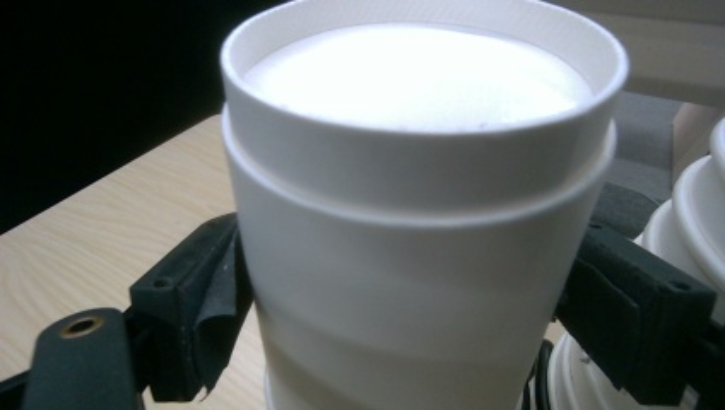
Estimate the distance from the camera to the white paper cup located at [409, 212].
A. 0.047 m
B. 0.078 m
Answer:
A. 0.047 m
Which of the spot at [689, 36] and the spot at [125, 298] is the camera farther from?
A. the spot at [689, 36]
B. the spot at [125, 298]
Answer:
A. the spot at [689, 36]
From the camera's point of view, which is nearer: the spot at [183, 260] or the spot at [91, 192]?
A. the spot at [91, 192]
B. the spot at [183, 260]
Answer:
B. the spot at [183, 260]
I'm trying to figure out if the spot at [129, 217] or the spot at [23, 363] is closer to the camera. Which?
A. the spot at [23, 363]
B. the spot at [129, 217]
Answer:
A. the spot at [23, 363]
What's the camera depth reading for the spot at [633, 41]?
A. 0.334 m
B. 0.625 m
C. 1.171 m
Answer:
C. 1.171 m
The spot at [689, 36] is how far from the white paper cup located at [409, 212]?
A. 1.511 m
B. 0.980 m
C. 2.329 m
D. 3.590 m
Answer:
A. 1.511 m
Give me the direct distance from the spot at [633, 41] to the spot at [125, 298].
A. 0.778 m
B. 1.491 m
C. 2.858 m
Answer:
B. 1.491 m
